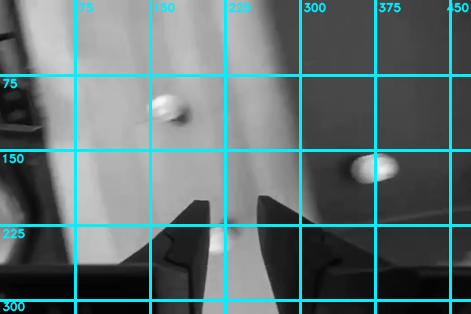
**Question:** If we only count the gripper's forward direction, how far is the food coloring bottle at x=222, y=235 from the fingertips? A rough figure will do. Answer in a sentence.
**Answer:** The food coloring bottle at x=222, y=235 is 89 mm ahead.

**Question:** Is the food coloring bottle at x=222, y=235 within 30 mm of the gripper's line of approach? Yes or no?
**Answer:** no

